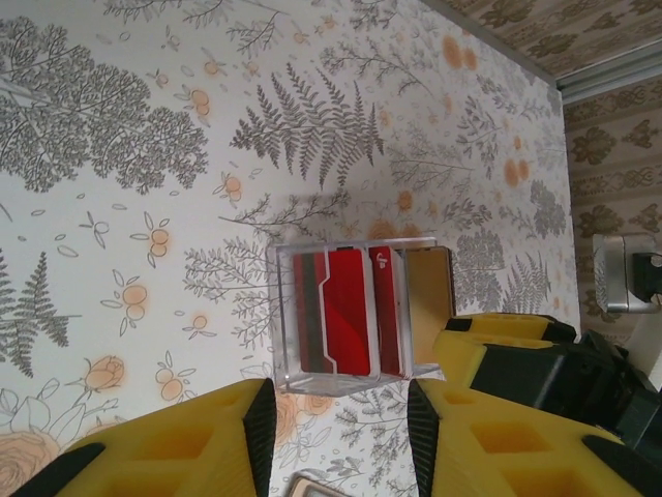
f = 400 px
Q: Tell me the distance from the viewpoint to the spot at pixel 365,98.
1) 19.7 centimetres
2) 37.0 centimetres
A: 2
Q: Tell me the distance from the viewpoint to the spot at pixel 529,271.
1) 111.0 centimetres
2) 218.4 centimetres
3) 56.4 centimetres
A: 3
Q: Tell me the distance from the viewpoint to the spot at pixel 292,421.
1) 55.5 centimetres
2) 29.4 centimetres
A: 2
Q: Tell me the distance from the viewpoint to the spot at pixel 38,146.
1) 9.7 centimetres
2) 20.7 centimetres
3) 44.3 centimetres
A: 2
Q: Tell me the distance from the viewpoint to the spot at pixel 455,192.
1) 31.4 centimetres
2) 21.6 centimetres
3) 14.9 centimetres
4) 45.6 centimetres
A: 4
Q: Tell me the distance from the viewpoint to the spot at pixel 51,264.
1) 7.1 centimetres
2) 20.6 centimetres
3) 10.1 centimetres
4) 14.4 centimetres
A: 2
